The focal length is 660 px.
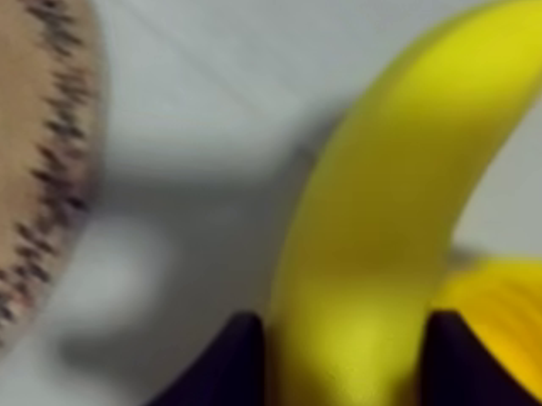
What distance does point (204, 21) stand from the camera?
32.5cm

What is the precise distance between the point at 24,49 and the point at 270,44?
0.124 m

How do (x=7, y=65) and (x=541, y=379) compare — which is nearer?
(x=7, y=65)

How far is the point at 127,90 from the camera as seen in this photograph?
313 millimetres

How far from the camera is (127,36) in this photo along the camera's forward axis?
0.317 meters

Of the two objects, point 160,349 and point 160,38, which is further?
point 160,38

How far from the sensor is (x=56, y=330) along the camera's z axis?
0.289 metres

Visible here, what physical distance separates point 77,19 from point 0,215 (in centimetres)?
9.8

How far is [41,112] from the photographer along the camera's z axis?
0.292 meters

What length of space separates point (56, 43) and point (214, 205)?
0.359ft

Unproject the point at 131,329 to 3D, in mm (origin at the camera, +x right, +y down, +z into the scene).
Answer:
(-65, 57, 295)

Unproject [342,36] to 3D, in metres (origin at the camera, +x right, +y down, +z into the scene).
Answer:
(0.037, -0.088, 0.338)

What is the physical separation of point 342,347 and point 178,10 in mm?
244

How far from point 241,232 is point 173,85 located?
0.260 ft

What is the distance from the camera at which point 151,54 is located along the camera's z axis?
317mm

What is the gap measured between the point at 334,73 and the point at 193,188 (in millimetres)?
93

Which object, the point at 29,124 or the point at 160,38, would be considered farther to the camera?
the point at 160,38

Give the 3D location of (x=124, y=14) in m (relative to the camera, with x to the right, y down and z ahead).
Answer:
(-0.076, -0.094, 0.318)

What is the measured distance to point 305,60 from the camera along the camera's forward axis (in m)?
0.332

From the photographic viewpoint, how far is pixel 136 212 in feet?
0.998

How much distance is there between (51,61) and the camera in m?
0.296
